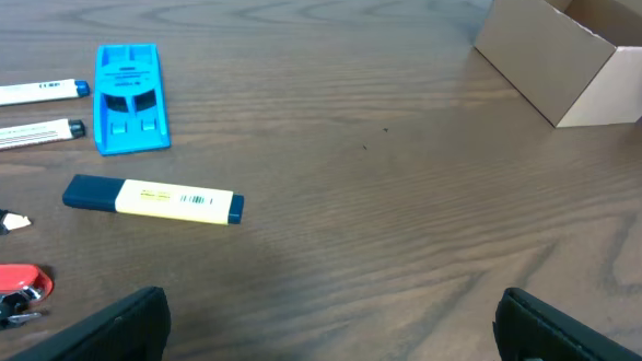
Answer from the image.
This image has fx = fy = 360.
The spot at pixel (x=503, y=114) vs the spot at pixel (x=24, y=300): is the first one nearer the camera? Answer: no
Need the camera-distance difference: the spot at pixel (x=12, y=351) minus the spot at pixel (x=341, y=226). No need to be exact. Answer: -0.08 m
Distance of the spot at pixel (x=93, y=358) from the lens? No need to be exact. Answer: 0.07 m
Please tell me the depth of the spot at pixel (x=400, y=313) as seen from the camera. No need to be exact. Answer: 0.23 m
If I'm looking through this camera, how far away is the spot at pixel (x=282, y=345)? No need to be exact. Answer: 0.21 m
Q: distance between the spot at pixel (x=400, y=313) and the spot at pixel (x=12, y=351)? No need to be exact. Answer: 0.22 m
